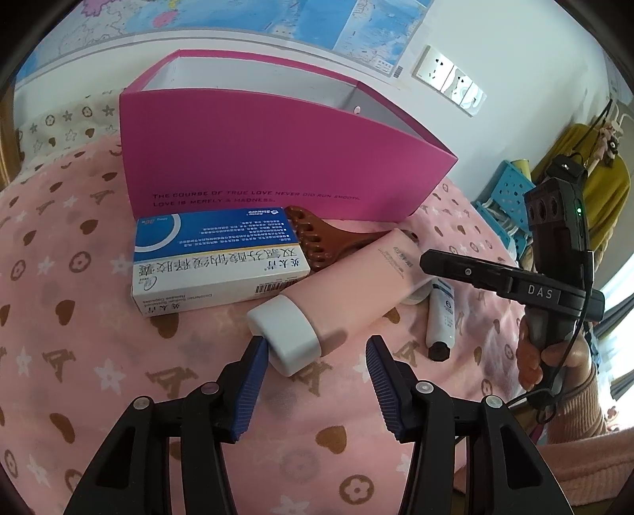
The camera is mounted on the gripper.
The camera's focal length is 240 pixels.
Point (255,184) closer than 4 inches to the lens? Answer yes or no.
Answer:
no
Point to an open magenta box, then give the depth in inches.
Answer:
(277,158), 5.9 inches
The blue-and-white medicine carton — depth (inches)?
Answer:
Roughly 5.1 inches.
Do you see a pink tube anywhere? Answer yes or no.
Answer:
yes
